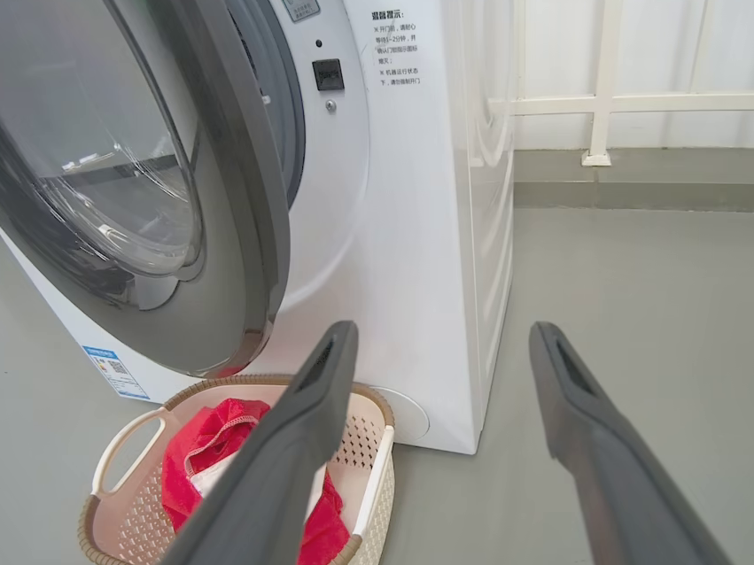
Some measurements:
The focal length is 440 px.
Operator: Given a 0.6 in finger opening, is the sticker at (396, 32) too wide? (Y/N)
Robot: Y.
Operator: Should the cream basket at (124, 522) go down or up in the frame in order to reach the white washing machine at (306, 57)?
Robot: up
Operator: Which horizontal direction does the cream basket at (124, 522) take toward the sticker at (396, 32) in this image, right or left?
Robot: right
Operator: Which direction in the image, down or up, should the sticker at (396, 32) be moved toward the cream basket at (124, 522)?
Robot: down
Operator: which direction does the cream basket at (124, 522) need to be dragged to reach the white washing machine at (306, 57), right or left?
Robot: right
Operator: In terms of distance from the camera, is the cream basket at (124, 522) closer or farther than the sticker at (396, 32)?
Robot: farther
